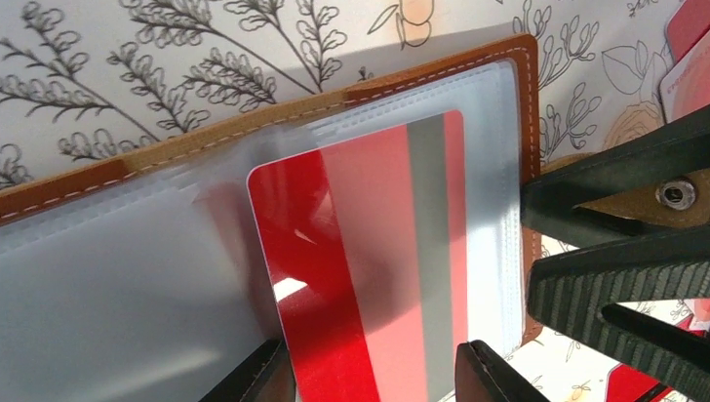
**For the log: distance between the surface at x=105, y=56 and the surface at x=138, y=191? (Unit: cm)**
2.4 cm

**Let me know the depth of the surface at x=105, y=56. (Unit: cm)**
7.4 cm

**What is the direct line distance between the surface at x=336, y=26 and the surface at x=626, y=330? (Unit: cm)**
8.9 cm

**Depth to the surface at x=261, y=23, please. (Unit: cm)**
8.4 cm

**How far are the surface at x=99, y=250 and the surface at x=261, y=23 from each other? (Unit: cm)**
5.2 cm

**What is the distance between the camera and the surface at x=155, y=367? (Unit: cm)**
8.5 cm

